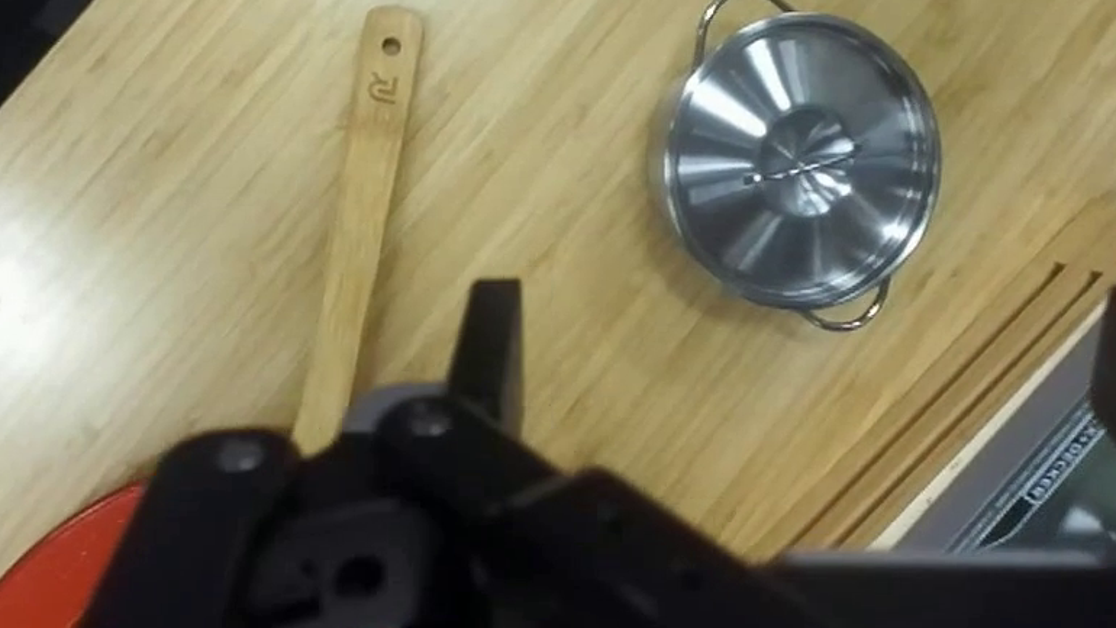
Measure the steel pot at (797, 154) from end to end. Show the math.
Actual size ≈ 12.0 cm
Endpoints: (744, 298), (852, 23)
Size in pixels = √((852 − 744)² + (298 − 23)²) = 295 px
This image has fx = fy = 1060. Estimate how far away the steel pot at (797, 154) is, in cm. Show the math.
Distance = focal length × actual size / size in pixels = 1060 × 12.0 / 295 = 43.1 cm
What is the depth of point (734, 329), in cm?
49.2
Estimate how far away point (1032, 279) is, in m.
0.52
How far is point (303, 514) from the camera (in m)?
0.11
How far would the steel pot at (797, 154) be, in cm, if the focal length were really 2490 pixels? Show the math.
Distance = focal length × actual size / size in pixels = 2490 × 12.0 / 295 = 101.3 cm
